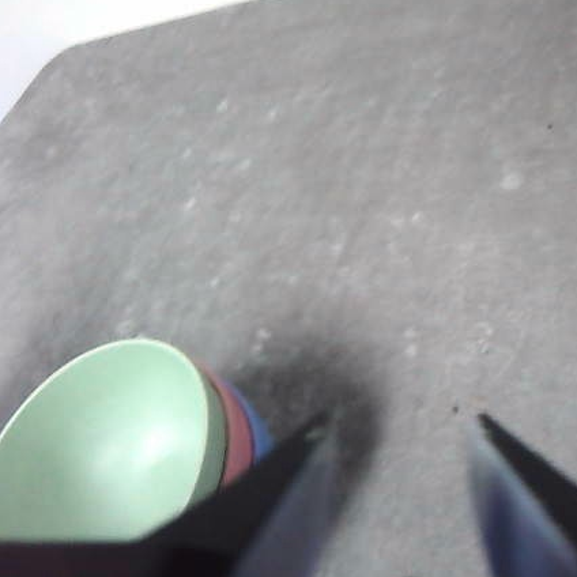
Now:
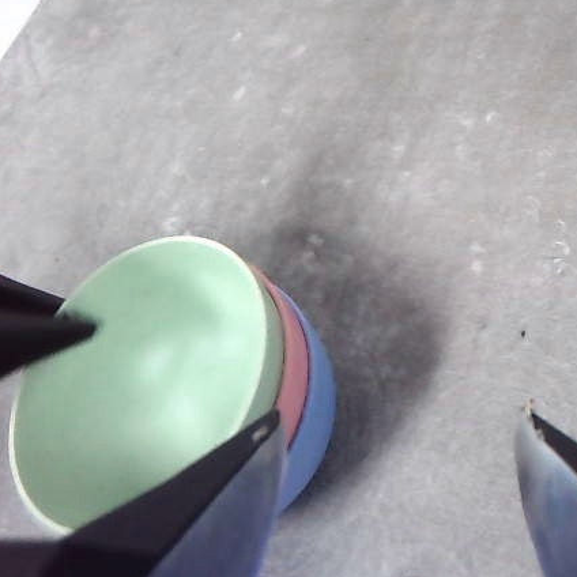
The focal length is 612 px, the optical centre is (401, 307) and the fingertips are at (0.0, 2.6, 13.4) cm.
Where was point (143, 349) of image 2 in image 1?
[97, 449]
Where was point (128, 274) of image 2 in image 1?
[80, 379]
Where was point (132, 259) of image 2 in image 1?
[84, 364]
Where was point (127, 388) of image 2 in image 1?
[83, 487]
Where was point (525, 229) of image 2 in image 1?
[452, 314]
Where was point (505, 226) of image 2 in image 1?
[435, 312]
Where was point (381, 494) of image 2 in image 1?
[331, 574]
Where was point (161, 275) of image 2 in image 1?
[111, 377]
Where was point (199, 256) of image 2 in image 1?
[145, 355]
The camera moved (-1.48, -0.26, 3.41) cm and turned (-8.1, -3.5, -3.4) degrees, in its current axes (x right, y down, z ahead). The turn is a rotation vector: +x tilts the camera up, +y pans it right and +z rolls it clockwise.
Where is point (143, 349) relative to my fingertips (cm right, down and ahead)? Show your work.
Match in image 1: (97, 449)
Lens distortion: small
With the camera's turn undone = (97, 449) rotated by (8.1, 3.5, 3.4) degrees = (143, 341)
Shift in y = 341 - 349 = -8 px, too small to triangulate
Estimated depth ≈ 33.9 cm
Right of the camera = (x - centre x) * depth / focal length = (143 - 401) * 33.9 / 612 = -14.3 cm
Down from the camera = (y - centre y) * depth / focal length = (349 - 307) * 33.9 / 612 = 2.3 cm
Offset = (right, down, depth) - fingertips = (-14.3, 2.3, 33.9) - (0.0, 2.6, 13.4) = (-14.3, -0.3, 20.5) cm
If I closed now, would that point be between the fingertips? no
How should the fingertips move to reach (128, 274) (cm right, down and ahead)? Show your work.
Match in image 1: (80, 379)
Lens distortion: small
With the camera's turn undone = (80, 379) rotated by (8.1, 3.5, 3.4) degrees = (127, 274)
Shift in x = 127 - 128 = -1 px, too small to triangulate
Estimated depth ≈ 31.9 cm
Right of the camera = (x - centre x) * depth / focal length = (128 - 401) * 31.9 / 612 = -14.2 cm
Down from the camera = (y - centre y) * depth / focal length = (274 - 307) * 31.9 / 612 = -1.7 cm
Offset = (right, down, depth) - fingertips = (-14.2, -1.7, 31.9) - (0.0, 2.6, 13.4) = (-14.2, -4.3, 18.5) cm
If I closed now, would that point be between the fingertips? no
